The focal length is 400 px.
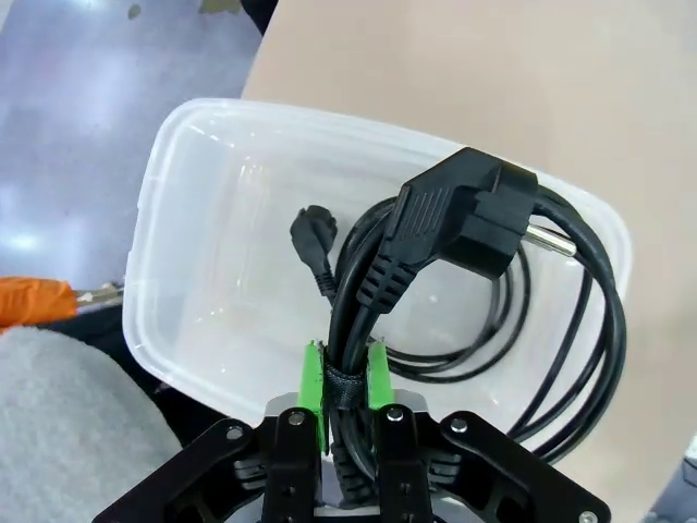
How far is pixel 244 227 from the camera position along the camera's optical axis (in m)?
0.36

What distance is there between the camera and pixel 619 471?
1.036ft

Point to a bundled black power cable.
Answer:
[488, 234]

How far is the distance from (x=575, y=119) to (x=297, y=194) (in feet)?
0.86

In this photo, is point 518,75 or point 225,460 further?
point 518,75

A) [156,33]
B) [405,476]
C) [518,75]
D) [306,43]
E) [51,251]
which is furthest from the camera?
[51,251]

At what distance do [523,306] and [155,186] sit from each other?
0.30m

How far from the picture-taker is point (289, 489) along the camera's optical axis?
79mm

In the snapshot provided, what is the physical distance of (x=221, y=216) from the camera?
0.35 metres

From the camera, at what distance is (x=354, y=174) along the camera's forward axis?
1.101 ft

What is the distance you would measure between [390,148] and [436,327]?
0.17 metres

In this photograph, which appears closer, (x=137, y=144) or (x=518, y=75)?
(x=518, y=75)

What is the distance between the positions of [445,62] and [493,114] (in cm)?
6.4

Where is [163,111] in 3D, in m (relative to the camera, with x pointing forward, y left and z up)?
(1.366, 0.728, 0.622)

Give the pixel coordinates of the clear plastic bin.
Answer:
(208, 218)

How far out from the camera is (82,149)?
4.830 ft

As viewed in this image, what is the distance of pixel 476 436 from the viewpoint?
3.77 inches

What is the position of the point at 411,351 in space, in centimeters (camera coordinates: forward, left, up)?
(33.9, -5.6, -7.3)

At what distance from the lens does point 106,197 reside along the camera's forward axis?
1.47 m
